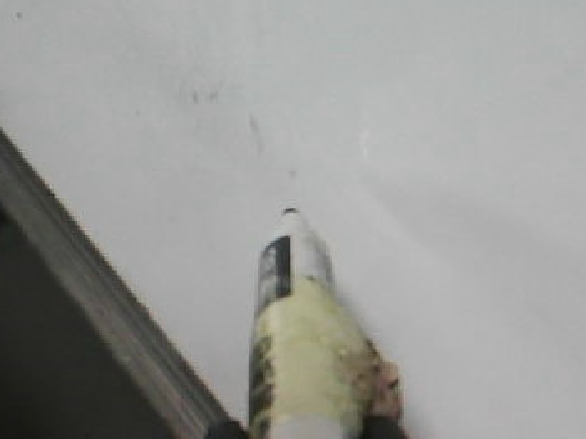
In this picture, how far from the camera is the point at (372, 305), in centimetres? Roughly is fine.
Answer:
I'd say 23 cm.
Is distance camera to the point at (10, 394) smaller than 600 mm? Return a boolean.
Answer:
false
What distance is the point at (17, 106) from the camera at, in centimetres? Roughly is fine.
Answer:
The depth is 32 cm.
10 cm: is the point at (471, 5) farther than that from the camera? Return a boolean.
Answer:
true
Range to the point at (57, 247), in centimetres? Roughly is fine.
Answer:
30 cm.
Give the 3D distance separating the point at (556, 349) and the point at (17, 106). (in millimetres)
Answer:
~222 mm
